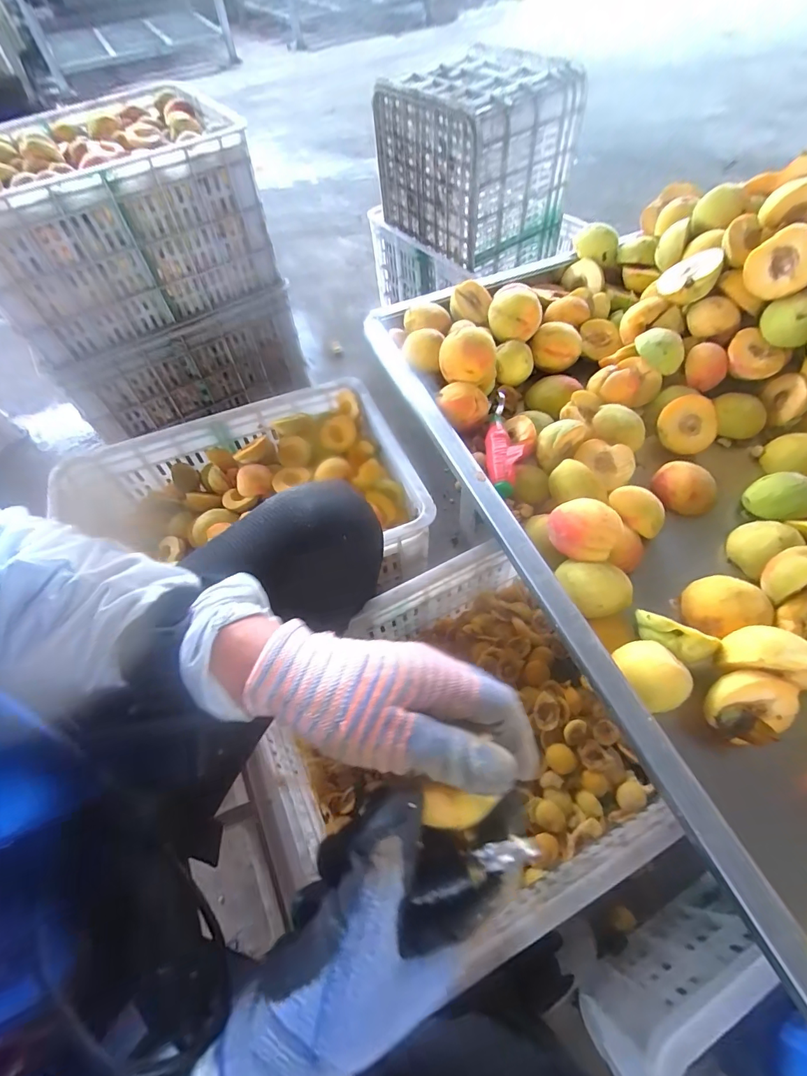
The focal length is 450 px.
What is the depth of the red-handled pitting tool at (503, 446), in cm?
47.1
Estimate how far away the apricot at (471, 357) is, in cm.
50.1
